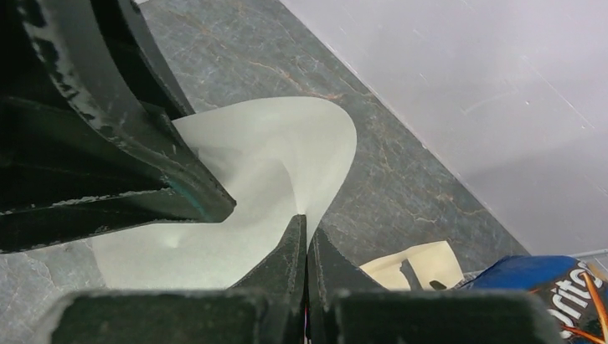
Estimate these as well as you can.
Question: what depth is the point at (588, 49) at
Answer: 434 millimetres.

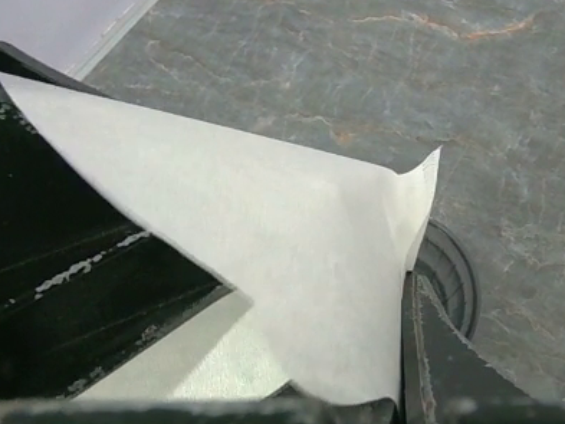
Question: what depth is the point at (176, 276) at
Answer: 140 millimetres.

